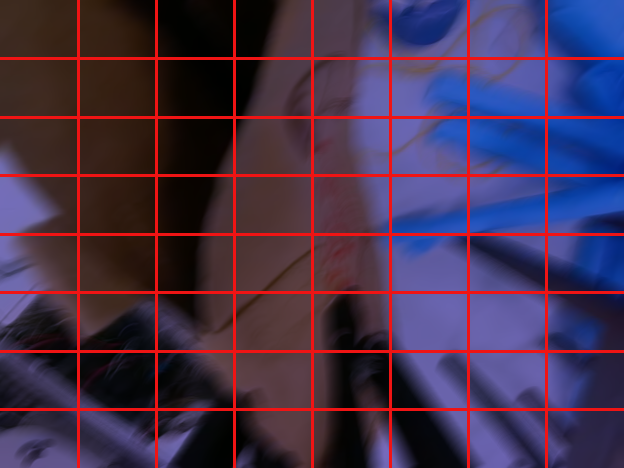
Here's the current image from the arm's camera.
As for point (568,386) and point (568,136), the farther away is point (568,386).
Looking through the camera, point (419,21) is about 38.0 centimetres away.
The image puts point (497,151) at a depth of 49.4 centimetres.
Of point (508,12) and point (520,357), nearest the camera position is point (508,12).
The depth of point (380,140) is 52.5 centimetres.
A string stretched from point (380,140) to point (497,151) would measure 25.1 centimetres.
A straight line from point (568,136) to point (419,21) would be 37.5 centimetres long.
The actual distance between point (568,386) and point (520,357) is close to 32.8 centimetres.
